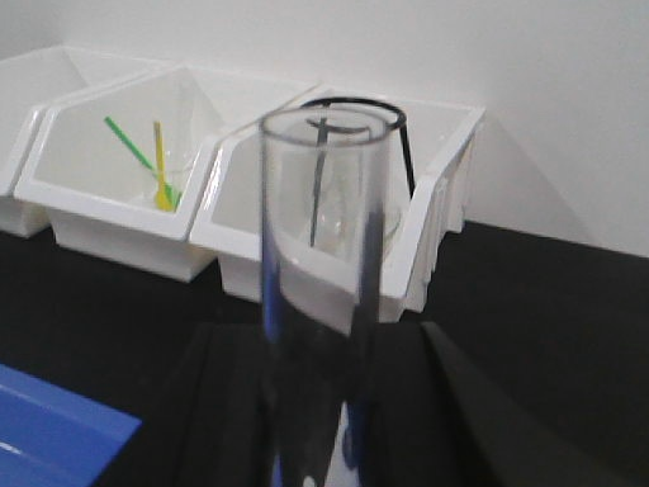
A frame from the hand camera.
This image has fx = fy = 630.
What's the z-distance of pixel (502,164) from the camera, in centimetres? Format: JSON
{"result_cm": 56.3}

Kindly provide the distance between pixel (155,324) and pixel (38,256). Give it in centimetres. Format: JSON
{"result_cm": 14.2}

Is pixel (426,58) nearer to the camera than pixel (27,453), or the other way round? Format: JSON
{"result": "pixel (27,453)"}

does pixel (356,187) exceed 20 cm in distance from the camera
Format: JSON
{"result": false}

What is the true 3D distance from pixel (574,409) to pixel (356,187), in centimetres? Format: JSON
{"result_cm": 34.7}

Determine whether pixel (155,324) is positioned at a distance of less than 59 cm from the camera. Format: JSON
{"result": true}

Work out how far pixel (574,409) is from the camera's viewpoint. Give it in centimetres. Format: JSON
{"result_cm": 38.6}

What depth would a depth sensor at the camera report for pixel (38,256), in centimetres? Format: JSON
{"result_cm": 50.8}

